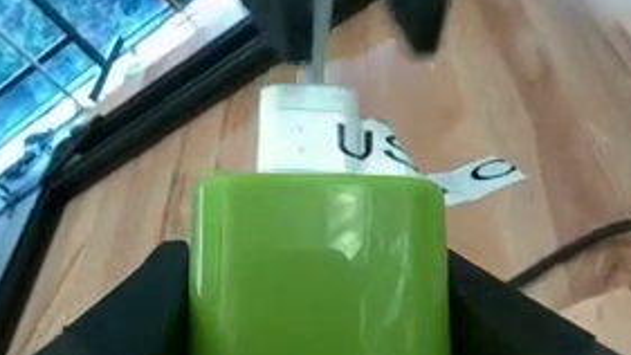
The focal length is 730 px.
Find the depth of the green charger block @ (317, 302).
[a] 180 millimetres
[b] 375 millimetres
[c] 41 millimetres
[d] 86 millimetres
Answer: d
Find the depth of the spot at pixel (263, 279).
[a] 333 millimetres
[b] 87 millimetres
[c] 170 millimetres
[d] 654 millimetres
Answer: b
Say the depth of the white USB plug @ (299, 129).
[a] 174 millimetres
[b] 103 millimetres
[c] 61 millimetres
[d] 36 millimetres
Answer: b
Tell me how far into the scene the spot at pixel (501, 99) sits, measured from the camera.
[a] 725 millimetres
[b] 355 millimetres
[c] 174 millimetres
Answer: b
Of the spot at pixel (176, 250) and the spot at pixel (95, 12), which sits deeper in the scene?
[a] the spot at pixel (176, 250)
[b] the spot at pixel (95, 12)
Answer: b
the spot at pixel (61, 353) vs the spot at pixel (342, 214), which is further away
[a] the spot at pixel (342, 214)
[b] the spot at pixel (61, 353)
Answer: a
From this vantage point, how far off is the spot at pixel (465, 353)?
[a] 124 millimetres
[b] 85 millimetres
Answer: b
